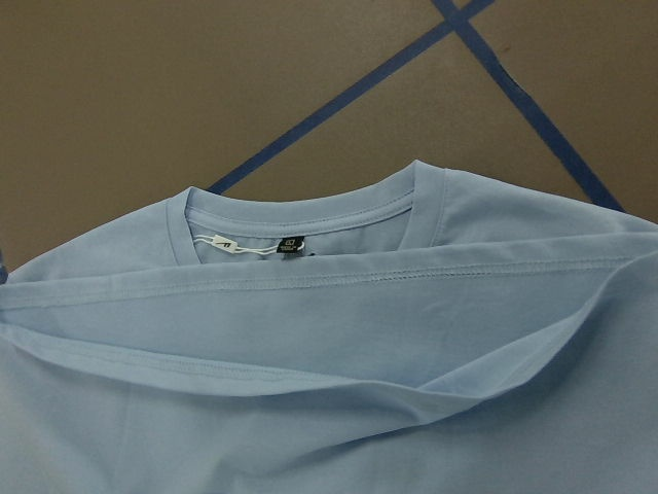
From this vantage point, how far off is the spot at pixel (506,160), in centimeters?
27.5 centimetres.
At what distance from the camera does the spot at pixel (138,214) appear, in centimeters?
35.3 centimetres.
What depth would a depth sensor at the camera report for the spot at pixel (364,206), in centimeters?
29.7 centimetres.
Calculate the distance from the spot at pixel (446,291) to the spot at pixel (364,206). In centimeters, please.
7.3 centimetres.
